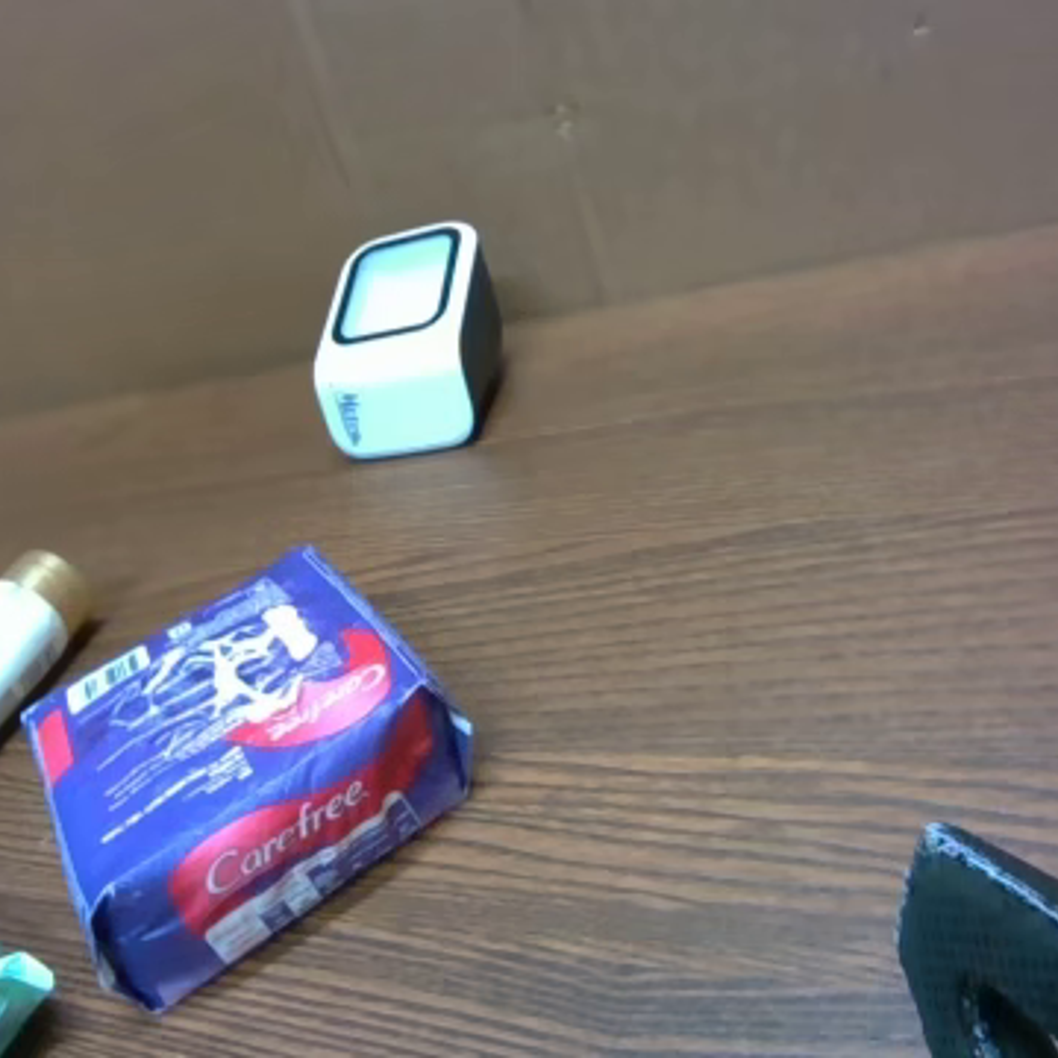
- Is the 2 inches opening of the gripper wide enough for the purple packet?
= no
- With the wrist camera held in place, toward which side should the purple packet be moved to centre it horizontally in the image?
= right
